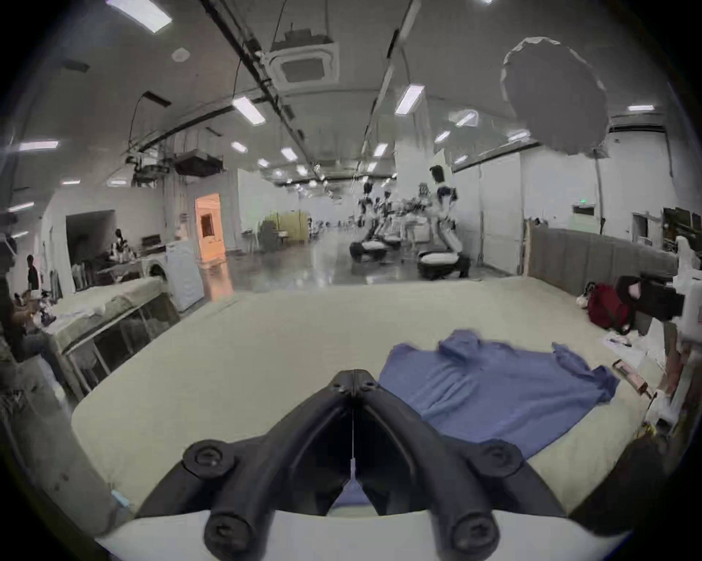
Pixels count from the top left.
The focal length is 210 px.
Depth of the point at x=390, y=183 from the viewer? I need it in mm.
Close to 7636 millimeters.
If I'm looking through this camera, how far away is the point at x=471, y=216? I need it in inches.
Depth: 129.5 inches.
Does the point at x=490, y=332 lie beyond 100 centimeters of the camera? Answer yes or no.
no
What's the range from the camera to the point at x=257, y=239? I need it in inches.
Approximately 255.6 inches.
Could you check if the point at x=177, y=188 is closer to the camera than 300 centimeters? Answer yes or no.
no
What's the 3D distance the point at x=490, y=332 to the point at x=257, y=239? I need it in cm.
About 712.6 centimeters.
